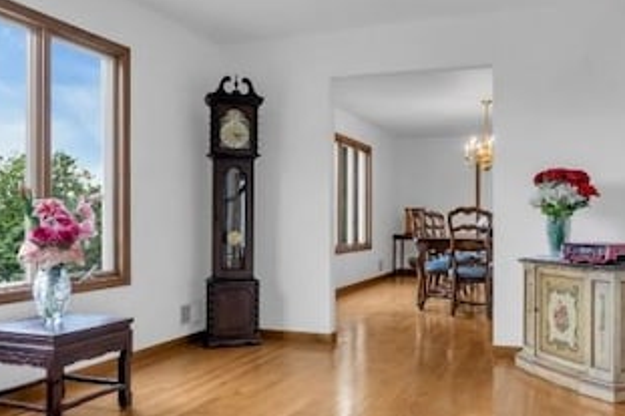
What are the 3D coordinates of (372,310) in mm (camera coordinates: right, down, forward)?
(698, 1160, 7119)

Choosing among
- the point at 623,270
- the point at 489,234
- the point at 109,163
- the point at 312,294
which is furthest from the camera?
the point at 489,234

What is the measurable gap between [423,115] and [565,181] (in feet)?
15.8

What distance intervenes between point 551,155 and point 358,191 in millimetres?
5125

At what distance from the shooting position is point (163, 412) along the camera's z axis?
3394mm

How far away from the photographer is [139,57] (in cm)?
468

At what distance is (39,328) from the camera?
10.5 feet

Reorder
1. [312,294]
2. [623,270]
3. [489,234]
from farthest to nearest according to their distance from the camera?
1. [489,234]
2. [312,294]
3. [623,270]

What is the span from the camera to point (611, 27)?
445 cm

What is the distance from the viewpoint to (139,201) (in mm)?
4646

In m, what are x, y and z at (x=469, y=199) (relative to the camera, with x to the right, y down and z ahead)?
(2.67, -0.13, 10.58)

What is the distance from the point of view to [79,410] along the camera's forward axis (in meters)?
3.48

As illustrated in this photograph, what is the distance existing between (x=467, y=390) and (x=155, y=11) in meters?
3.46

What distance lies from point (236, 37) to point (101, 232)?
2029mm

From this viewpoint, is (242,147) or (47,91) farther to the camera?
(242,147)

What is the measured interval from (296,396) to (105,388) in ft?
3.71

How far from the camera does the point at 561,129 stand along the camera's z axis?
14.9ft

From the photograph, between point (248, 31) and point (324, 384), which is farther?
point (248, 31)

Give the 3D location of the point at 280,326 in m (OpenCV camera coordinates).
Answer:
(-0.26, 1.01, 5.40)

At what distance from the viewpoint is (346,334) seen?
5.65m

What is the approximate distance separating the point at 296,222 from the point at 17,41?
247 centimetres

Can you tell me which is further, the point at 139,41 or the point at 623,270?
the point at 139,41

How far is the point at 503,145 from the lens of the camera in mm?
4688
